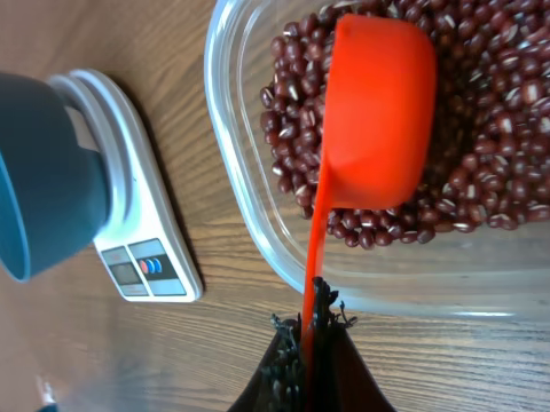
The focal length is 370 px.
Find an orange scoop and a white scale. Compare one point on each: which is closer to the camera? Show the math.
Orange scoop: pixel (383, 78), depth ≈ 10.0 cm
White scale: pixel (140, 244), depth ≈ 32.7 cm
Comparison: 10.0 < 32.7
Answer: orange scoop
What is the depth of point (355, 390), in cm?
6.1
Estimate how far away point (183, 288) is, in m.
0.311
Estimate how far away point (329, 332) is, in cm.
8.3
